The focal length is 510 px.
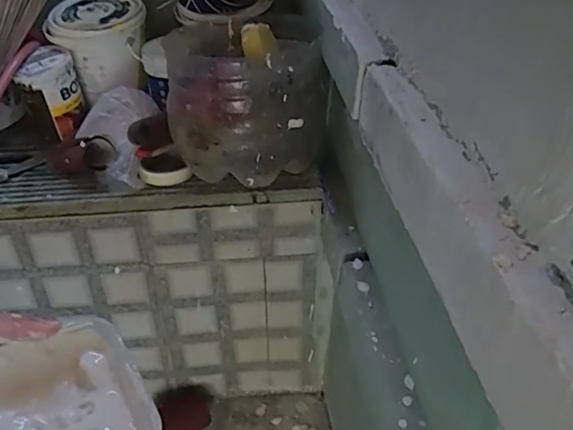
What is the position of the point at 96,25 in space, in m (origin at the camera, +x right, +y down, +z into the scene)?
(-0.325, -0.324, 0.826)

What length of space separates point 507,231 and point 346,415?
81.8 centimetres

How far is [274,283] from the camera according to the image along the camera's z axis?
92.8 centimetres

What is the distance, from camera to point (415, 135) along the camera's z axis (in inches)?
16.80

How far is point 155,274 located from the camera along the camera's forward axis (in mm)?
870

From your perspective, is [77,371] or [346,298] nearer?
[77,371]

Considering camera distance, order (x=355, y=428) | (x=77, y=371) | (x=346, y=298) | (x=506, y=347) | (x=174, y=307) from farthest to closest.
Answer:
(x=355, y=428) > (x=174, y=307) > (x=346, y=298) > (x=77, y=371) > (x=506, y=347)

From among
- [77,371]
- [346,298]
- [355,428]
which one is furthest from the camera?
[355,428]

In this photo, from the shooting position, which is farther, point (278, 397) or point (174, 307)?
point (278, 397)

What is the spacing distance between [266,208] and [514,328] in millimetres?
543

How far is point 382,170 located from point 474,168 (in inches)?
5.03

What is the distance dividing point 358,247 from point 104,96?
47.3 centimetres

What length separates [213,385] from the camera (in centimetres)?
108.5

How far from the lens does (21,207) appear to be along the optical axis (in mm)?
761

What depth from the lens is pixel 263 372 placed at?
3.587 ft

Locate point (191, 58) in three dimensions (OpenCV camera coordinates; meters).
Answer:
(-0.125, -0.207, 0.653)

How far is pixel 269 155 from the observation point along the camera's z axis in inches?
28.01

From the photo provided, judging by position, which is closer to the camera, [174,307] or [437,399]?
[437,399]

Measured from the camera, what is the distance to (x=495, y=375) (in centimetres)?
32.5

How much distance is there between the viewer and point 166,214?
0.793m

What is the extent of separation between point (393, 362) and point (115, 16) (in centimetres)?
69.7

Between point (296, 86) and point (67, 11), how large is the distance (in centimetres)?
48.4

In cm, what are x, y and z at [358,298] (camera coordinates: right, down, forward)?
(8.8, 10.2, 67.1)
